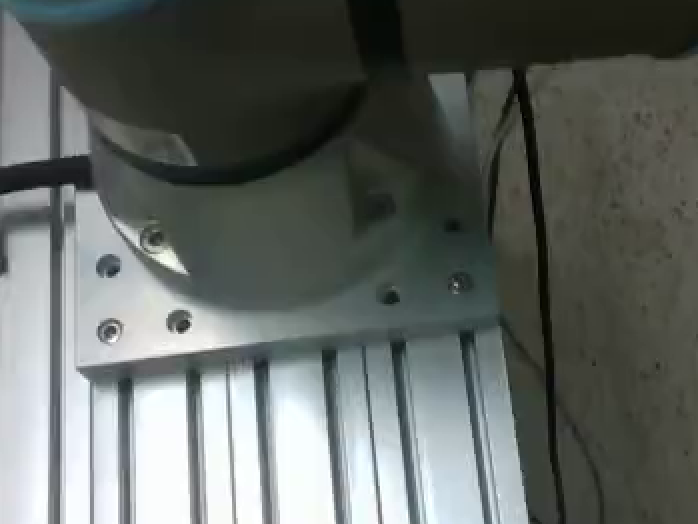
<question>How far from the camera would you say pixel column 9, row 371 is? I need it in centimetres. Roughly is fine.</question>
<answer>54 centimetres</answer>
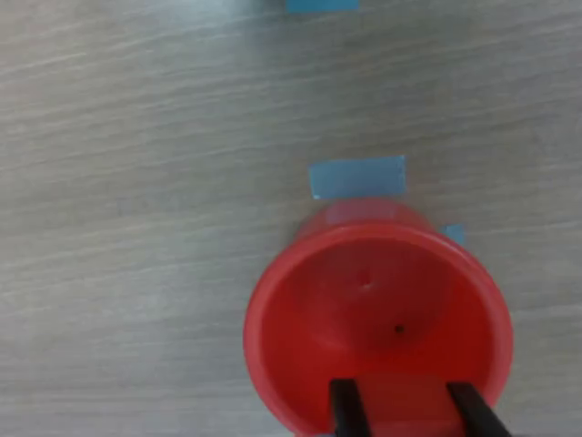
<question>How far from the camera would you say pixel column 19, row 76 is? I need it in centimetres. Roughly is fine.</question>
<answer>26 centimetres</answer>
